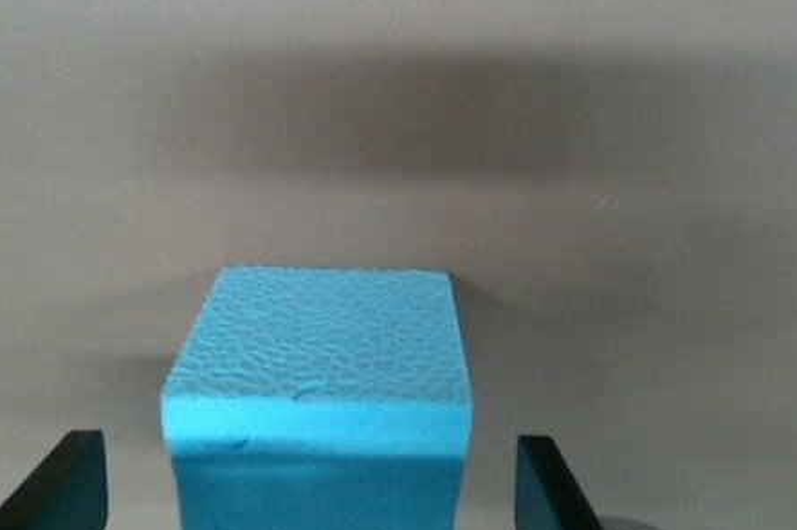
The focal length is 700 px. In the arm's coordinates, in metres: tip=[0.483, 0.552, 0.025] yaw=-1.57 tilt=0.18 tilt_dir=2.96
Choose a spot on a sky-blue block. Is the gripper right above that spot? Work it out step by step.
Sky-blue block: pixel (316, 397)
Going straight down, the gripper lands at: (317, 451)
Gap right in the image ≈ 0.002 m
Gap up in the image ≈ 0.027 m
Image right, in the arm's axes = (cos(yaw), sin(yaw)) = (cos(-1.57), sin(-1.57)) = (0.001, -1.000)
Image up, in the arm's axes = (-sin(yaw), cos(yaw)) = (1.000, 0.001)
Move = gap right · image right + gap up · image up = 0.002 · (0.001, -1.000) + 0.027 · (1.000, 0.001) = (0.027, -0.002) m
New position = tip + move = (0.483, 0.552) + (0.027, -0.002) = (0.510, 0.550) m
Distance to move = √(0.027² + (-0.002)²) = 0.027 m
Lined up (within 0.02 m)? 0.027 ≥ 0.02, so no
